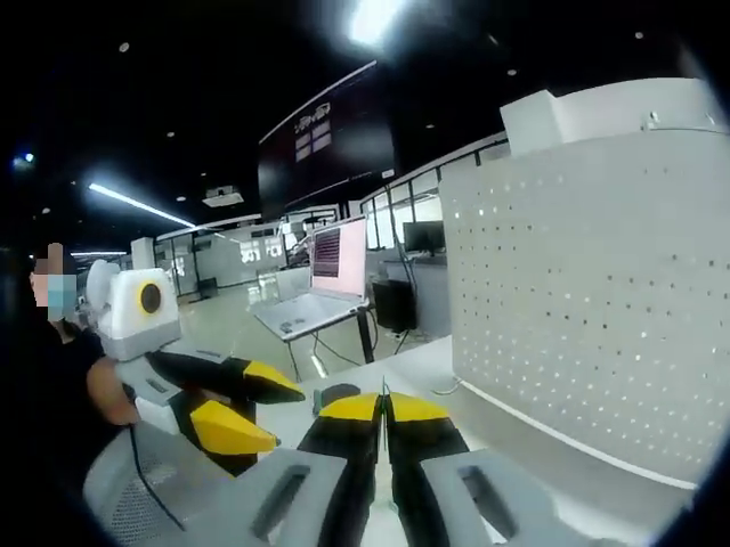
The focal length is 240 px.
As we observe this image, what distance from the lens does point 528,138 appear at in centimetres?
195.6

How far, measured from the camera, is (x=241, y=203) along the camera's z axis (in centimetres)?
470.6

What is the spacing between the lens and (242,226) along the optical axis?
4.86 meters

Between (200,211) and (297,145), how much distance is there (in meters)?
5.64

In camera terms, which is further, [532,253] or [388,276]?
[388,276]

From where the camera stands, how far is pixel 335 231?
768mm

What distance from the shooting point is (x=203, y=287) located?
4614mm

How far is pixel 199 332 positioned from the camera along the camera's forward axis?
3.27 m

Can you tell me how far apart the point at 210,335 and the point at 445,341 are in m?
3.88

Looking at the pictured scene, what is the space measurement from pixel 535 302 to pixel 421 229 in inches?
105.40

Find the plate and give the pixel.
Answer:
(334,396)

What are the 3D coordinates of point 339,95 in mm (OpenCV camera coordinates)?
(-110, -505, 511)

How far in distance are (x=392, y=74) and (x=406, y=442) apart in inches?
110.77

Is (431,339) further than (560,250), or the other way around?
(431,339)

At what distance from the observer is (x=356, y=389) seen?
1.392ft

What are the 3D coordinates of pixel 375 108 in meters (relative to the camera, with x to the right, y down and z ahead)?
(-0.009, -0.402, 0.464)

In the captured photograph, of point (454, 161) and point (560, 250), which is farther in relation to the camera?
point (454, 161)

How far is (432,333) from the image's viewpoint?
2.48 m
